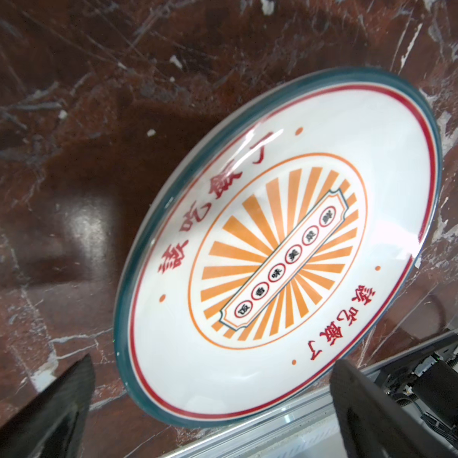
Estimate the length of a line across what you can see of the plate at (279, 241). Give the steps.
Real size ≈ 17.7 cm
Opposite edges: (140, 406), (410, 86)
Apparent size = √((410 − 140)² + (406 − 86)²) = 419 px
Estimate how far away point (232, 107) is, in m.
0.11
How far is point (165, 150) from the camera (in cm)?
10.8
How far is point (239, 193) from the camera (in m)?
0.11
